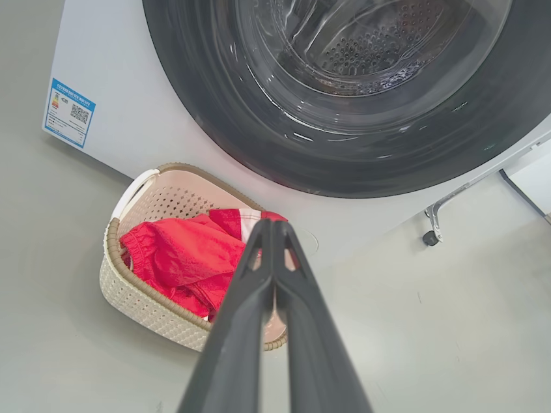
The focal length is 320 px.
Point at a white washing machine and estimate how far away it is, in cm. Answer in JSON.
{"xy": [339, 72], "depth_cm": 42.0}
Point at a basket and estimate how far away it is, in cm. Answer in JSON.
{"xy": [174, 193], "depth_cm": 50.1}
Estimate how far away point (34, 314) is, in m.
0.379
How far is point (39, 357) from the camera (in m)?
0.357
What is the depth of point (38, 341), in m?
0.366
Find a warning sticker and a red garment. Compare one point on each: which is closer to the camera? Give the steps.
Warning sticker: pixel (70, 113), depth: about 47.6 cm
Red garment: pixel (185, 251), depth: about 40.6 cm
Depths: 40.6 < 47.6
Closer to the camera: red garment
